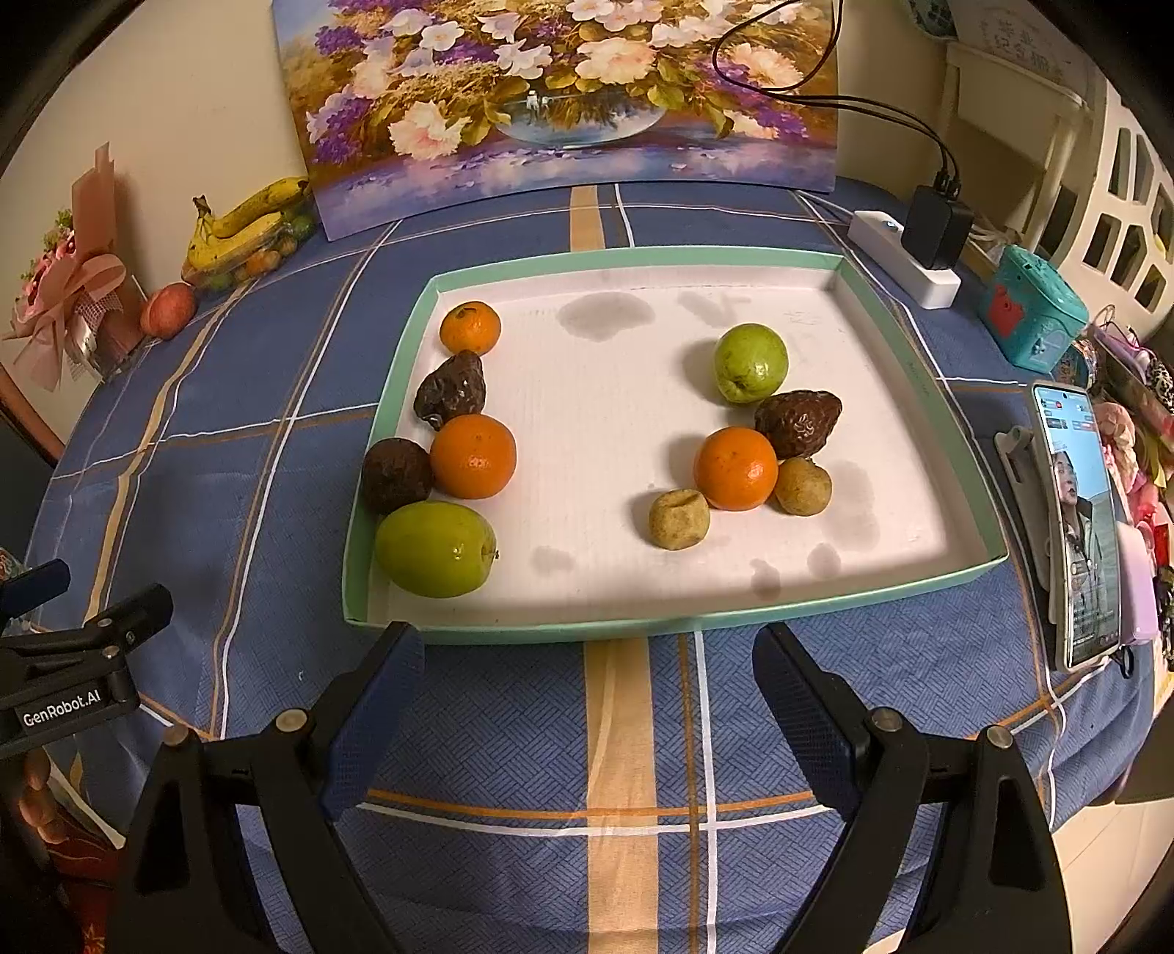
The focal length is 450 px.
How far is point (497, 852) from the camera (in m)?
0.129
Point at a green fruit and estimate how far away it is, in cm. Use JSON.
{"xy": [434, 548], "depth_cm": 15.9}
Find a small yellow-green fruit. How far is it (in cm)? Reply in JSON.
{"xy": [679, 518], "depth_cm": 16.9}
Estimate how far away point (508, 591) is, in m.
0.183
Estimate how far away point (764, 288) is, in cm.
26.6
